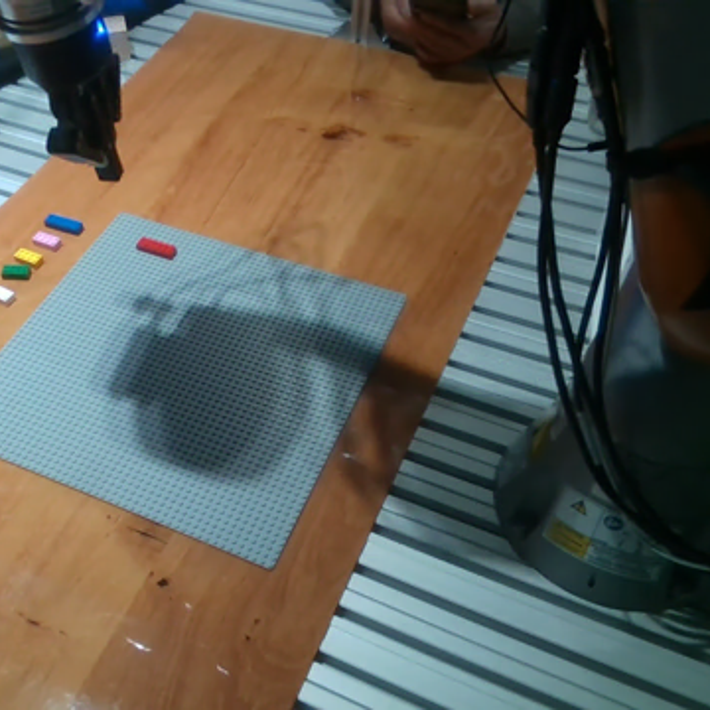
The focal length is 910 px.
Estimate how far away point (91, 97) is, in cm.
75.3
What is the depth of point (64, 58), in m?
0.704
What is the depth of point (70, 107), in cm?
73.9
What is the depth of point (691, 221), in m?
0.492
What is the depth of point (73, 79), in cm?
72.1
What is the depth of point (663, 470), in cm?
66.7
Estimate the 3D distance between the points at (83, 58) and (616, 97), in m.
0.397
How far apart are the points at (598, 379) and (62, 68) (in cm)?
47.9
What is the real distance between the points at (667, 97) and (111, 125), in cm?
47.6
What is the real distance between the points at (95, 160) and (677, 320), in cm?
48.2
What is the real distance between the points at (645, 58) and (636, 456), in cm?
31.1
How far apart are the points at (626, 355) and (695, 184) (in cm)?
22.2
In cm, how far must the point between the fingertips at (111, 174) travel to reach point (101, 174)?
2.5
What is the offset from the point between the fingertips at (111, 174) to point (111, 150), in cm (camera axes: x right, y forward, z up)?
0.2, -2.0, 1.8
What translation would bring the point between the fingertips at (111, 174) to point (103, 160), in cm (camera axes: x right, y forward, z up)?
-0.3, -3.5, 0.5
